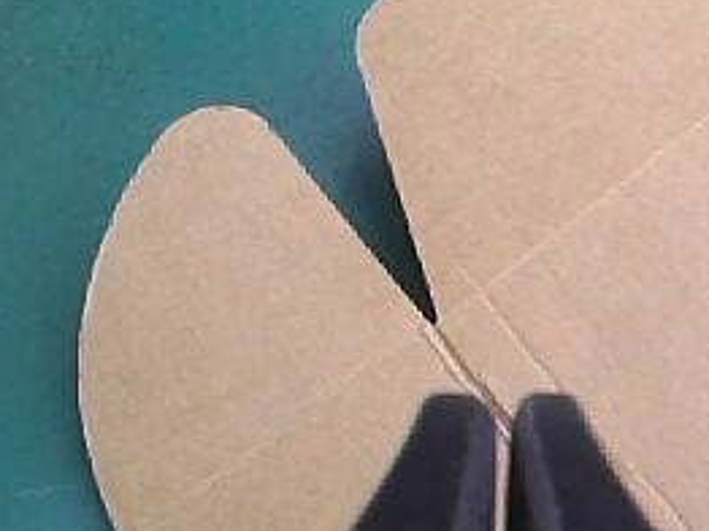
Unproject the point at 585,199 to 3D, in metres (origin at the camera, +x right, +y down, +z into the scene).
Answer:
(0.059, -0.017, 0.336)

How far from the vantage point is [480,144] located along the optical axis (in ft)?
1.159

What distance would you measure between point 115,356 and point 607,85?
154mm

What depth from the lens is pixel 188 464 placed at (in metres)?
0.359

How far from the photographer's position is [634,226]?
12.92 inches

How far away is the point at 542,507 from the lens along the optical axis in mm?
97

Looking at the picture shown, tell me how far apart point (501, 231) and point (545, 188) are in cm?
1.6

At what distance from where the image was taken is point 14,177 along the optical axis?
1.371 ft

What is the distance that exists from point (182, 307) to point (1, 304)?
0.056 m

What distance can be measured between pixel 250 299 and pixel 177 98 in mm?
98

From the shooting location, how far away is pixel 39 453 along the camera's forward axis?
374 millimetres

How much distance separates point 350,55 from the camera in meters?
0.448

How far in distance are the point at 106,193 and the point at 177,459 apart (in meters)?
0.096

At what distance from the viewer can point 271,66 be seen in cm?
44.4

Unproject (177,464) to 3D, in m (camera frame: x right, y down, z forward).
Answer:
(-0.045, 0.051, 0.360)

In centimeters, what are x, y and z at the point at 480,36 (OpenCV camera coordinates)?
(3.5, -6.4, 37.0)

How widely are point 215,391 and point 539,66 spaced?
0.122m

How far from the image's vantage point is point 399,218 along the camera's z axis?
416mm
